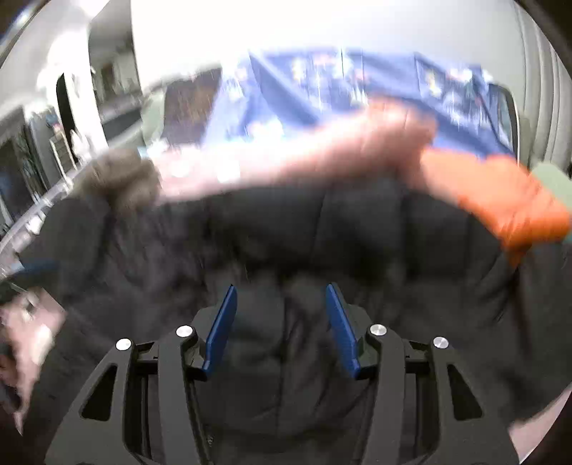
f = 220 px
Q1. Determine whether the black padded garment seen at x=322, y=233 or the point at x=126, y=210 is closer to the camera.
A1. The black padded garment seen at x=322, y=233

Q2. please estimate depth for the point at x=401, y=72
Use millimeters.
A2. 604 millimetres

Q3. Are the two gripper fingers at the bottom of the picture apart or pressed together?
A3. The two gripper fingers are apart.

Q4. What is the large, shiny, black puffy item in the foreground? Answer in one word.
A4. Jacket

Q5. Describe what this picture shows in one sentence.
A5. A two-fingered gripper with blue tips is in front of a puffy black jacket, with pink, orange and patterned blue fabrics behind it.

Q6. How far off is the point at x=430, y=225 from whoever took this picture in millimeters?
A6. 130 millimetres

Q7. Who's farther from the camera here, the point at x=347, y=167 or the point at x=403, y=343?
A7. The point at x=347, y=167

